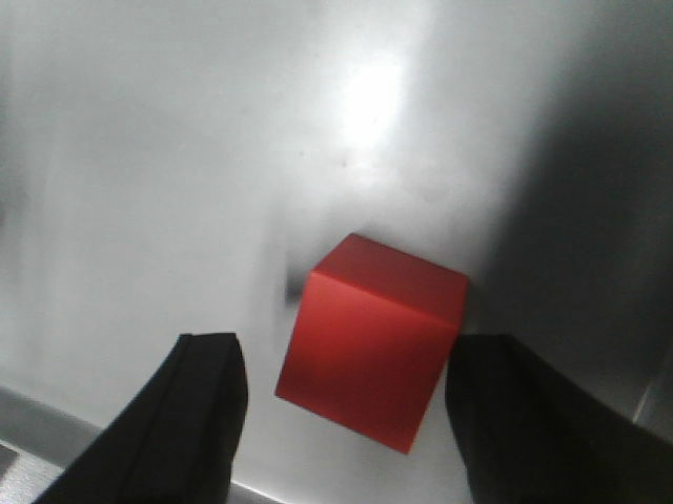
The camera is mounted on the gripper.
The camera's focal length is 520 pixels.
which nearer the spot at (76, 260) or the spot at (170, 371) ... the spot at (170, 371)
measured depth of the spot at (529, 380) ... 9.4 cm
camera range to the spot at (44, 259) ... 18.0 cm
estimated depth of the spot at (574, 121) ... 12.0 cm
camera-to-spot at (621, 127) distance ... 11.8 cm
